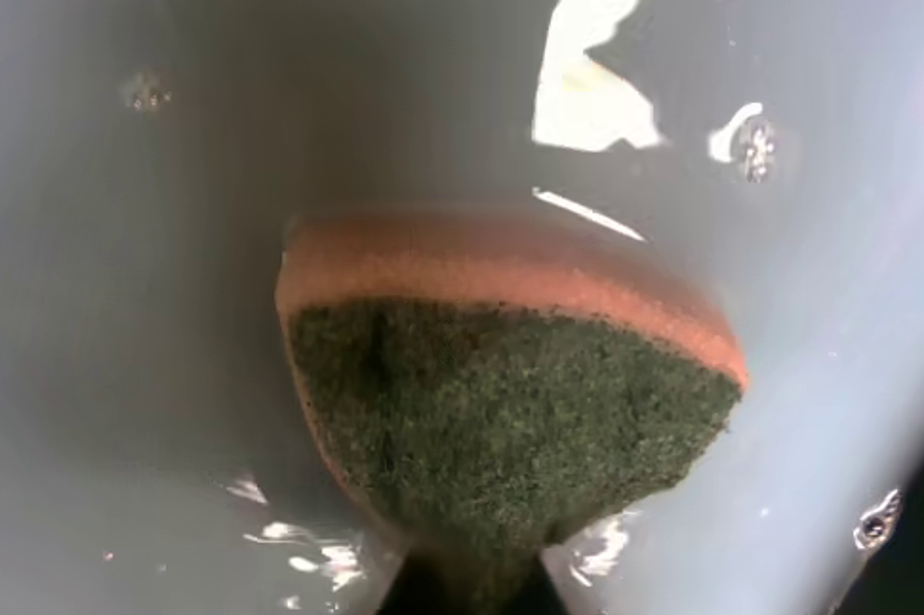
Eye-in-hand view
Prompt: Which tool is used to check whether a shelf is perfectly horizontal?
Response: A spirit level

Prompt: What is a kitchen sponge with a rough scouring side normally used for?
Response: Scrubbing and washing dishes

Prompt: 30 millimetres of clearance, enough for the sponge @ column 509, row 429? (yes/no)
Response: no

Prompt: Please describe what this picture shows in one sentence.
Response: A close-up of an orange-pink sponge with a dark green scouring side, in front of a shiny grey-white surface with bright reflections.

